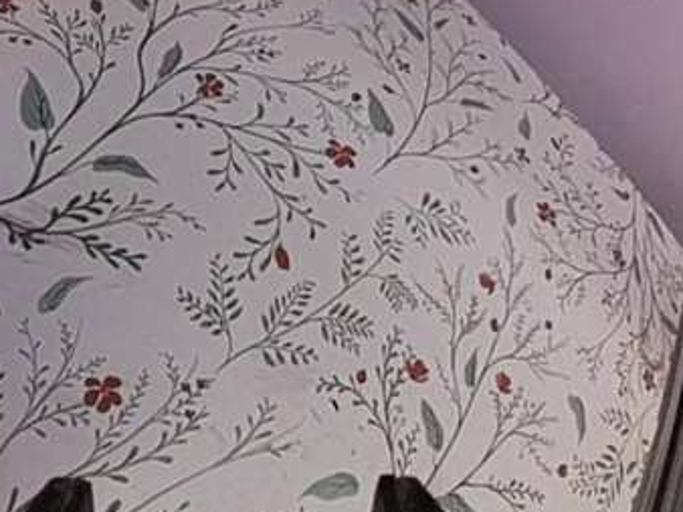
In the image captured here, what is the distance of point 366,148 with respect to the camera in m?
0.36

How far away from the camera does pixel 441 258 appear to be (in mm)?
355

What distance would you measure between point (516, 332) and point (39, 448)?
248mm

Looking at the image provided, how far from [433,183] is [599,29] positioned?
287 millimetres

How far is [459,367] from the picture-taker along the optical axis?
0.33 metres

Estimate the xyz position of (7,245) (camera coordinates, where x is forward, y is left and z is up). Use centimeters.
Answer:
(22.3, 11.7, 0.1)

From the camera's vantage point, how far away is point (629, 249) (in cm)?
48.3

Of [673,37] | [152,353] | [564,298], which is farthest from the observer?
[673,37]

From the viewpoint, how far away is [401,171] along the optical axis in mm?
370

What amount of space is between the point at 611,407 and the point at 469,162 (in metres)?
0.17

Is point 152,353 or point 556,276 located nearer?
point 152,353

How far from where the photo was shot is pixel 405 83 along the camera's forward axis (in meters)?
0.41

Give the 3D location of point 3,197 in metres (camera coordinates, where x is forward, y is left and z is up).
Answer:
(0.230, 0.123, 0.019)

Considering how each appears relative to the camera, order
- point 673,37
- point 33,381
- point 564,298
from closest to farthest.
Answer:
1. point 33,381
2. point 564,298
3. point 673,37

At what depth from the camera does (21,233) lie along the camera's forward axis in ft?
0.75

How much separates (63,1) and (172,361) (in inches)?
7.09

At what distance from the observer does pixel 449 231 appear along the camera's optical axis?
1.206 feet

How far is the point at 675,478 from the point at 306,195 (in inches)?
11.53

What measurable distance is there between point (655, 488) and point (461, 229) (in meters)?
0.20

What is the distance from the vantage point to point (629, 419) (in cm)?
38.5

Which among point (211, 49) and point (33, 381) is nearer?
point (33, 381)

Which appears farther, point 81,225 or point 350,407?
point 350,407

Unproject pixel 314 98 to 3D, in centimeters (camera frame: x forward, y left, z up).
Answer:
(35.9, 1.4, 8.4)
